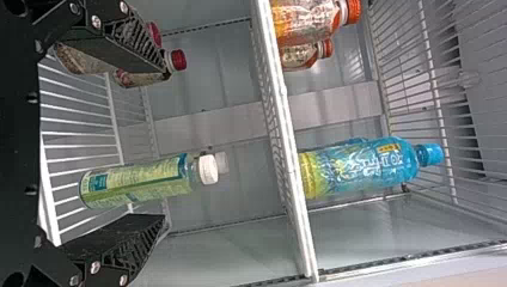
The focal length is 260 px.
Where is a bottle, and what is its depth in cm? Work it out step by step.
Location: (377, 164)
Edges: (368, 141), (376, 187)
Apparent span = √((376 - 368)² + (187 - 141)²) = 47 px
Physical span ≈ 6.2 cm
Depth = focal length · physical span / apparent span = 260 · 6.2 / 47 = 34.3 cm
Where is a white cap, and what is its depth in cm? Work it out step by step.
Location: (208, 168)
Edges: (208, 156), (208, 184)
Apparent span = 184 - 156 = 28 px
Physical span ≈ 3.9 cm
Depth = focal length · physical span / apparent span = 260 · 3.9 / 28 = 36.2 cm
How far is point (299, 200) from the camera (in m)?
0.288
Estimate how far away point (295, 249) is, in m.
0.416
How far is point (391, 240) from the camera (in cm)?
38.2
